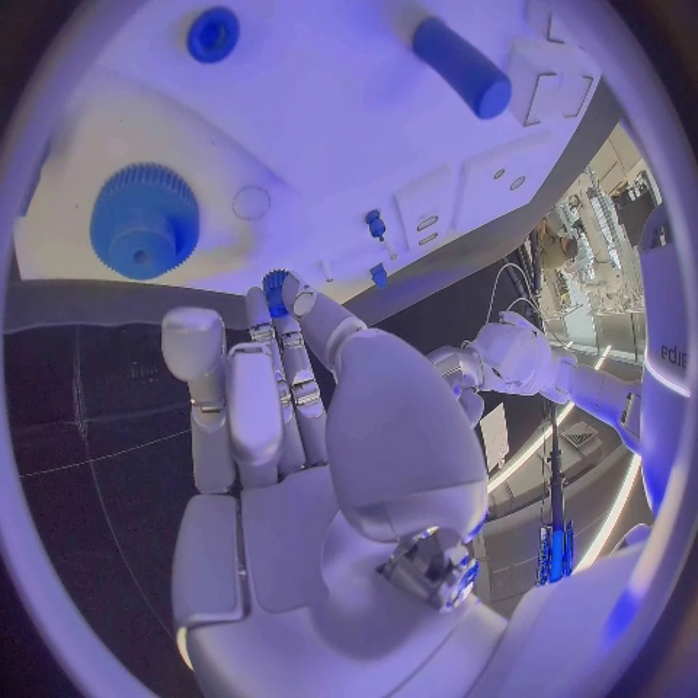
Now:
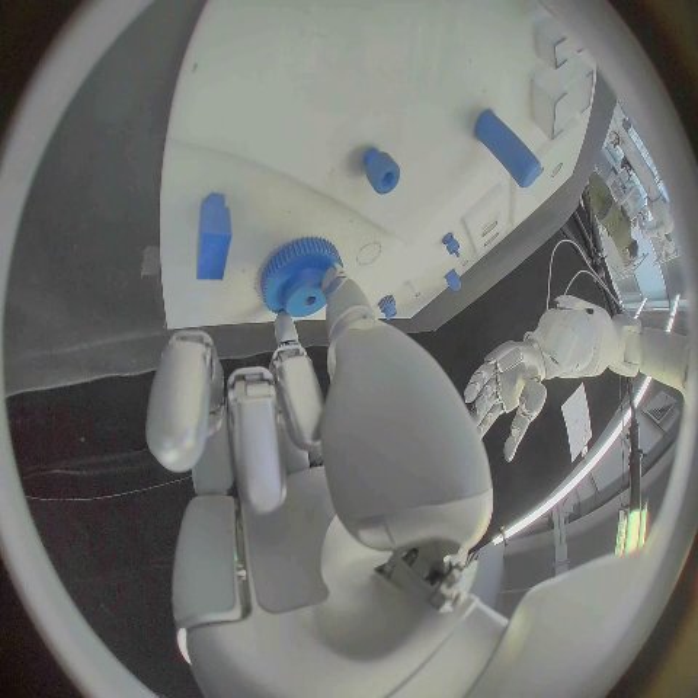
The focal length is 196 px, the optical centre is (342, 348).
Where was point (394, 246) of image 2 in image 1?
[291, 203]
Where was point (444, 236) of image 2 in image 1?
[368, 212]
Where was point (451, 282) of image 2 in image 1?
[377, 279]
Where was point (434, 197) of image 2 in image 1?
[343, 128]
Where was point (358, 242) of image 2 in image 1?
[230, 181]
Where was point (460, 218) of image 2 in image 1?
[391, 195]
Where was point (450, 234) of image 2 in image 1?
[375, 212]
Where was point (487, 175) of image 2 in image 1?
[435, 145]
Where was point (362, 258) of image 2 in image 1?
[241, 209]
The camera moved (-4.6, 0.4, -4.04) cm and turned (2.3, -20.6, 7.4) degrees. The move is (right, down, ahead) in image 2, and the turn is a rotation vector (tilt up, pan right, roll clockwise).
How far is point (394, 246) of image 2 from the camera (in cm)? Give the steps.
In image 1: (291, 203)
Lens distortion: too large to triangulate
Estimated depth ≈ 15.9 cm
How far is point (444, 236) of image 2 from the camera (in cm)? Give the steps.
In image 1: (368, 212)
Lens distortion: too large to triangulate
Estimated depth ≈ 17.6 cm
